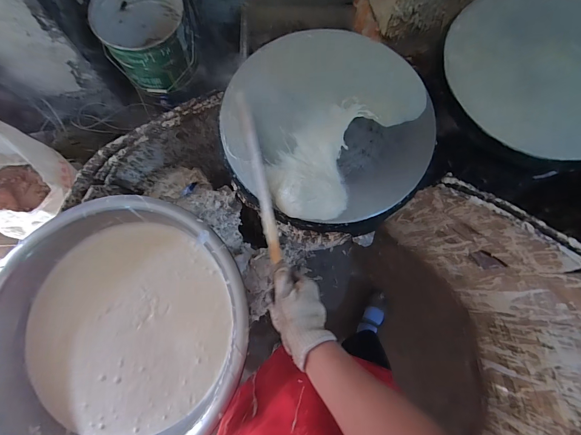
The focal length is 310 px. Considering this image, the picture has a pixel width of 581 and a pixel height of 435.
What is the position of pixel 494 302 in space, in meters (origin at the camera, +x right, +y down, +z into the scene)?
(0.710, 0.296, 1.065)

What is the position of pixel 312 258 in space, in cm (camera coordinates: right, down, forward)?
(9.7, 18.2, 136.1)

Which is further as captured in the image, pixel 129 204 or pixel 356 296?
pixel 356 296

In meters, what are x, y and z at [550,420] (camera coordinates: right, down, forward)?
(0.787, 0.615, 0.927)

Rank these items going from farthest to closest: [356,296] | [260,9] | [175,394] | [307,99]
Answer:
[260,9] → [356,296] → [175,394] → [307,99]

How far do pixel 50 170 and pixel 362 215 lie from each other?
0.90 meters

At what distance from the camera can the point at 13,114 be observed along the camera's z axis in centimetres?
131.6

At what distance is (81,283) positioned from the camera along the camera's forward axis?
66.4cm

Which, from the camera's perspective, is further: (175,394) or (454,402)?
(454,402)

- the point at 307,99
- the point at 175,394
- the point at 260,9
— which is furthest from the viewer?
the point at 260,9

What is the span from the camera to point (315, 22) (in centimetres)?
145.9

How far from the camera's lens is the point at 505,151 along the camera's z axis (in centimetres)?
58.2

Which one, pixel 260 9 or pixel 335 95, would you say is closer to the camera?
pixel 335 95

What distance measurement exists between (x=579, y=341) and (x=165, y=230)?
41.20 inches

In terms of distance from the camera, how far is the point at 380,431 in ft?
1.05

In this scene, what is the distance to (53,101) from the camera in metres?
1.38

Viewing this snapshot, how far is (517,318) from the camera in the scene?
988 mm

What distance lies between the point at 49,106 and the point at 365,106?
59.62 inches

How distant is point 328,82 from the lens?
0.57 meters

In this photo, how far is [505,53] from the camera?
1.930ft

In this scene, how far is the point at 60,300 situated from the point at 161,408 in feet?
1.03

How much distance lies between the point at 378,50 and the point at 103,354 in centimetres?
81.9

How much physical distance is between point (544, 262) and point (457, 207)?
0.22 metres
